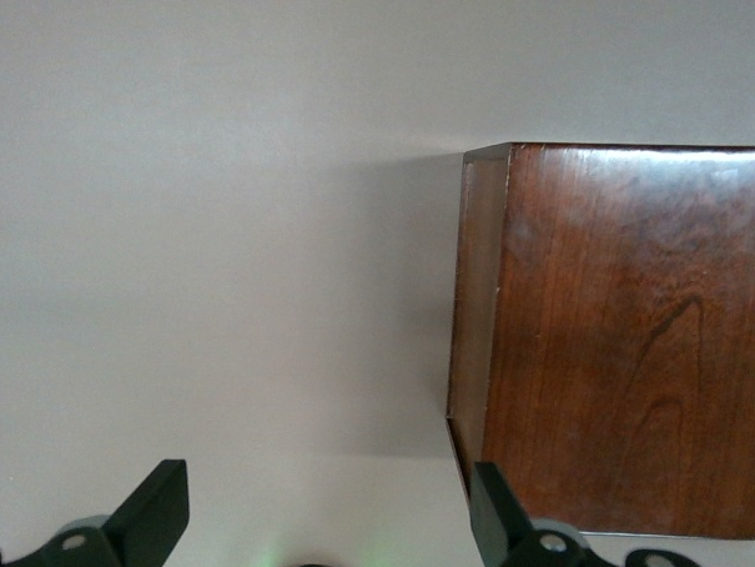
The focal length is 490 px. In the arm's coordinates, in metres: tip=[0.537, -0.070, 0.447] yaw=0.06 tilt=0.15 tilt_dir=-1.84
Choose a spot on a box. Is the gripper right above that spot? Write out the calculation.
Box: at (605, 339)
Going straight down, the gripper lands at: (368, 273)
Offset right in the picture ≈ 0.201 m
Offset up in the picture ≈ -0.022 m
Picture right, in the arm's axes = (cos(yaw), sin(yaw)) = (cos(0.06), sin(0.06)) = (0.998, 0.060)
Picture up, in the arm's axes = (-sin(yaw), cos(yaw)) = (-0.060, 0.998)
Move = offset right * picture right + offset up * picture up = 0.201 * (0.998, 0.060) + (-0.022) * (-0.060, 0.998) = (0.202, -0.010) m
Goal = tip + move = (0.537, -0.070) + (0.202, -0.010) = (0.739, -0.080) m
Distance to move = sqrt(0.202^2 + (-0.010)^2) = 0.202 m
Lined up (within 0.02 m)? 0.202 >= 0.02, so no
